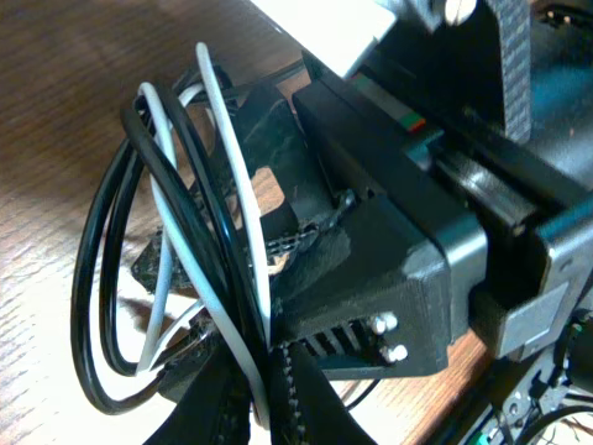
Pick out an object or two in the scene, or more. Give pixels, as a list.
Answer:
- white cable (250, 213)

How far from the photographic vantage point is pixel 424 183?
8.5 cm

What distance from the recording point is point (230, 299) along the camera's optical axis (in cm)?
8.8

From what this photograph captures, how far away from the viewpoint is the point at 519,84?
8.9cm

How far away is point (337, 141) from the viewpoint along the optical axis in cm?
9.8

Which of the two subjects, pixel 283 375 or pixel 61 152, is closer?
pixel 283 375

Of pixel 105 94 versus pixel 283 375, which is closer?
pixel 283 375

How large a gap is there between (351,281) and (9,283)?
0.476ft

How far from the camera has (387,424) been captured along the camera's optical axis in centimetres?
29.3

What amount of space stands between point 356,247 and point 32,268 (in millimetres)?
142

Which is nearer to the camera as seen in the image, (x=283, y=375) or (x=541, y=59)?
(x=283, y=375)

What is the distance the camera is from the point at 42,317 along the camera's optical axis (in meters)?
0.16

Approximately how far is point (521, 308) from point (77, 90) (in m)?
0.17

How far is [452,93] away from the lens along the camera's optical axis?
9.9 centimetres

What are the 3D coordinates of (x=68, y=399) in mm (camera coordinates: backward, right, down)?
(-171, -103, 80)

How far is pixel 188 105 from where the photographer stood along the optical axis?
17.1 cm

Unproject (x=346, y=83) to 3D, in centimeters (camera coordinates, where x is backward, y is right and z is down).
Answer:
(-10.9, 1.3, -3.7)

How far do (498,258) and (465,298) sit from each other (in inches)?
0.44
